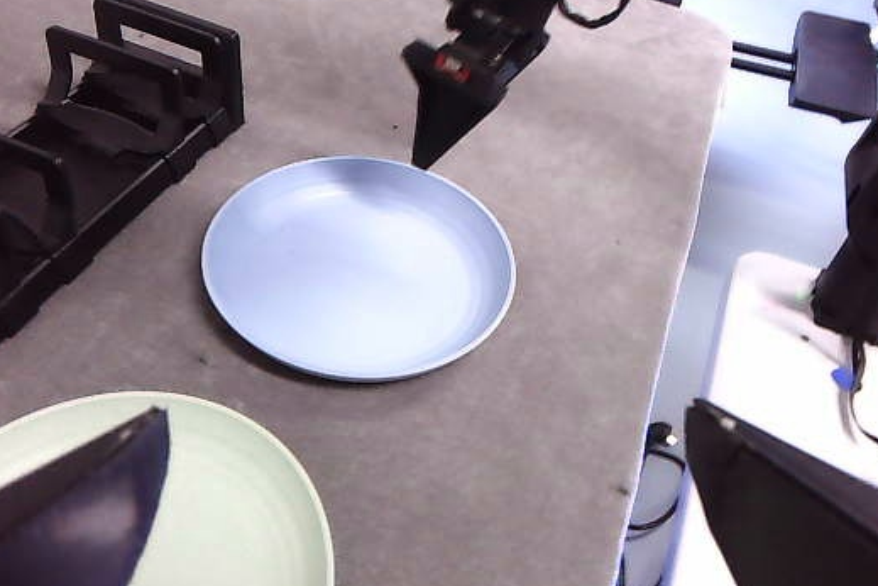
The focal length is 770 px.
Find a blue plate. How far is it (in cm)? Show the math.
Pixel: (359, 263)
Endpoints: (200, 269), (515, 269)
Size in the image = 515 − 200 = 315 px
Real size ≈ 20.3 cm
Distance = focal length × real size / size in the image = 770 × 20.3 / 315 = 49.6 cm
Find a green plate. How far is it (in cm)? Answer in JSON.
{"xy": [195, 546], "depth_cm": 37.3}
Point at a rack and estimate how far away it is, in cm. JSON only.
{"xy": [46, 188], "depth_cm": 46.0}
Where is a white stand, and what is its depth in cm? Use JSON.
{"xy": [772, 375], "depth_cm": 49.5}
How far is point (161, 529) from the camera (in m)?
0.377
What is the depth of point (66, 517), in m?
0.098
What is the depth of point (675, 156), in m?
0.653
